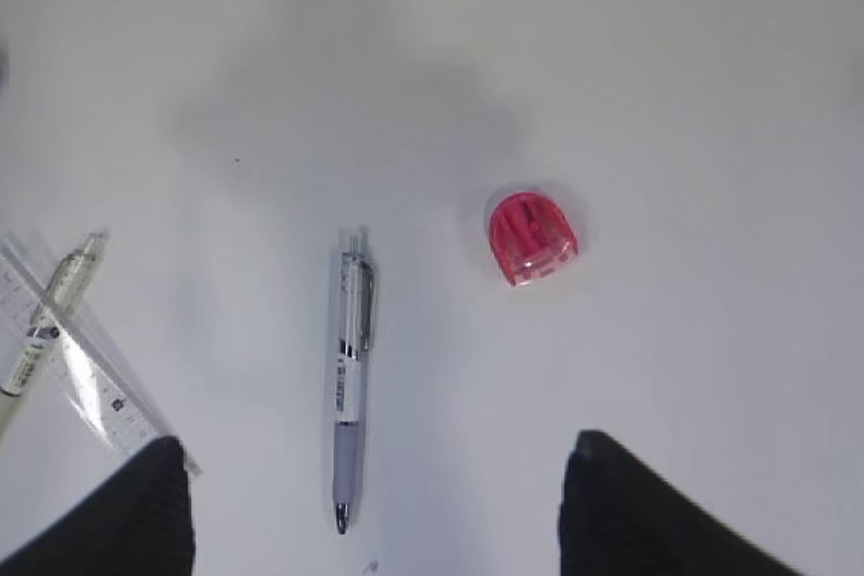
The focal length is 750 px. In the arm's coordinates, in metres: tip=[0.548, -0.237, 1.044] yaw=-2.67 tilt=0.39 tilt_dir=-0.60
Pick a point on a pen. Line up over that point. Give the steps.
Pen: at (355, 269)
Going straight down, the gripper lands at: (459, 304)
Gap right in the picture ~ -0.051 m
Gap up in the picture ~ 0.017 m
Picture right, in the arm's axes = (cos(yaw), sin(yaw)) = (cos(-2.67), sin(-2.67)) = (-0.891, -0.454)
Picture up, in the arm's axes = (-sin(yaw), cos(yaw)) = (0.454, -0.891)
Move = gap right * picture right + gap up * picture up = -0.051 * (-0.891, -0.454) + 0.017 * (0.454, -0.891) = (0.053, 0.008) m
New position = tip + move = (0.548, -0.237) + (0.053, 0.008) = (0.601, -0.229) m
Distance to move = sqrt(0.053**2 + 0.008**2) = 0.054 m
Lined up before the move (within 0.02 m)? 0.054 >= 0.02, so no
